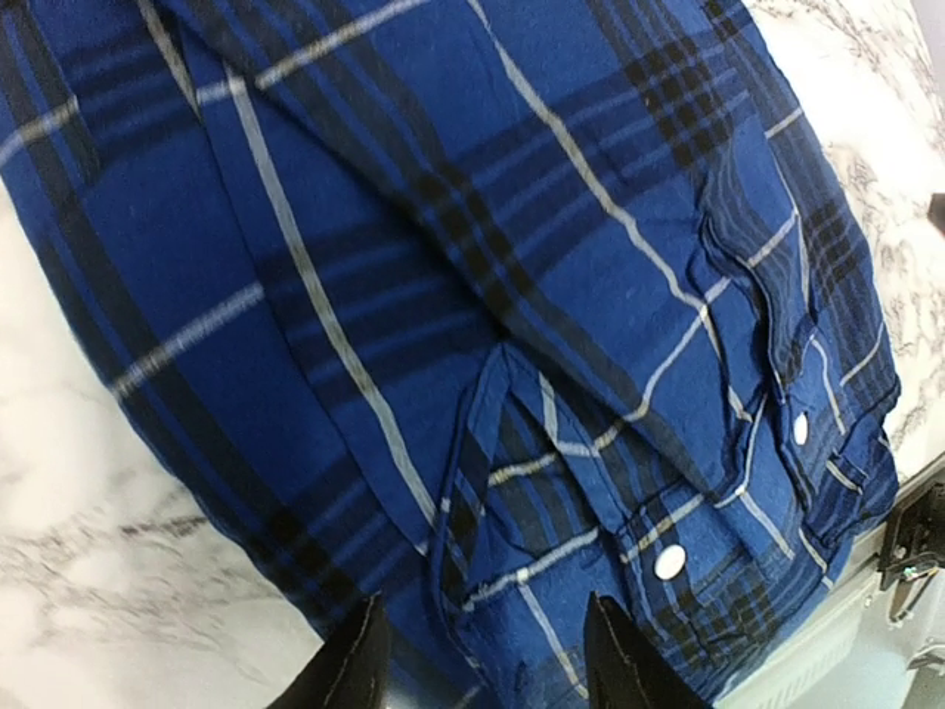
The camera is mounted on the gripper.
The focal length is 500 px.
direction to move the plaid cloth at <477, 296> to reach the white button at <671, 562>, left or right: right
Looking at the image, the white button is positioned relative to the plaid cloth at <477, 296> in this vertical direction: down.
